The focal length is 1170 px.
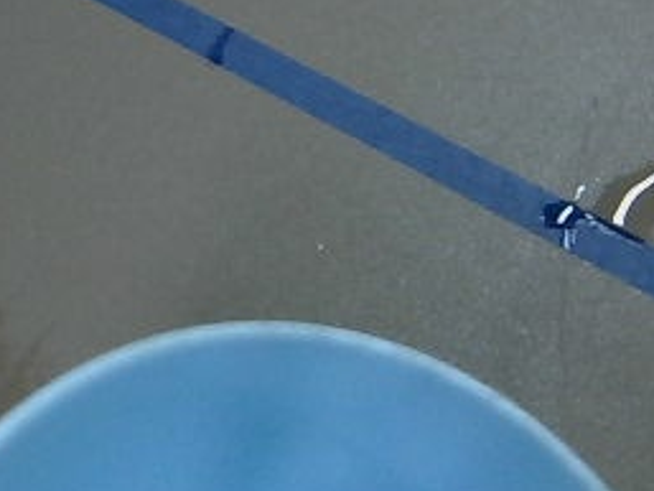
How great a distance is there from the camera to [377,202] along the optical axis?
0.749ft

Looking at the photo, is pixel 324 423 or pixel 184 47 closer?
pixel 324 423

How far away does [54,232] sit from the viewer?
0.21 m

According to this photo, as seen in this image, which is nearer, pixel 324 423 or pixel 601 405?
pixel 324 423

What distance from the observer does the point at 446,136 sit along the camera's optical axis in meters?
0.24

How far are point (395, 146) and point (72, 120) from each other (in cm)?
6.4

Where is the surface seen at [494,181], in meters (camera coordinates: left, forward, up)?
(-0.032, 0.234, 0.013)

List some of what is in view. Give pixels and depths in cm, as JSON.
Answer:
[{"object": "small drop", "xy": [629, 199], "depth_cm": 23.6}]

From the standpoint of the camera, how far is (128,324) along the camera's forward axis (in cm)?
20.9

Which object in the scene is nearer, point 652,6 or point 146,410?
point 146,410

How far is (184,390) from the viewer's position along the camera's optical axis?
0.12m

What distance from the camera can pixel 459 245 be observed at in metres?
0.23

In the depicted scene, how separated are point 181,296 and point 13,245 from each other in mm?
33

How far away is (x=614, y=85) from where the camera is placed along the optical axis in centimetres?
24.9

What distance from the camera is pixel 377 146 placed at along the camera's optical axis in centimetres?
23.4

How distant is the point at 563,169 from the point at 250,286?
0.07m

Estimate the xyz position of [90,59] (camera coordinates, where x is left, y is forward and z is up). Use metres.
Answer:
(0.048, 0.235, 0.038)
